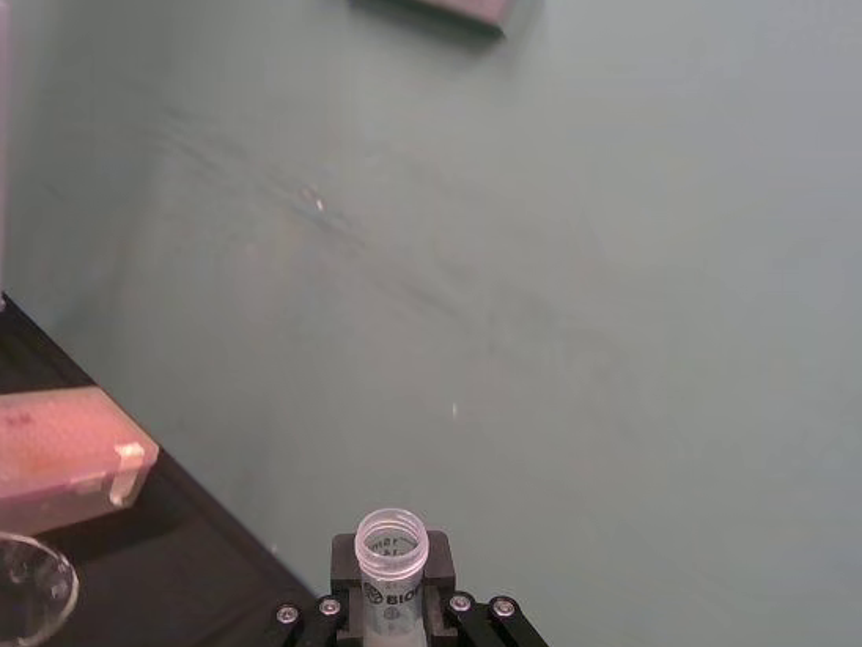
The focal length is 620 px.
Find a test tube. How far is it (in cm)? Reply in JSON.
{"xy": [390, 539], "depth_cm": 14.7}
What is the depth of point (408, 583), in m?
0.140
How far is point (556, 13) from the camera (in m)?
0.691
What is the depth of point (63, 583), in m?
0.196
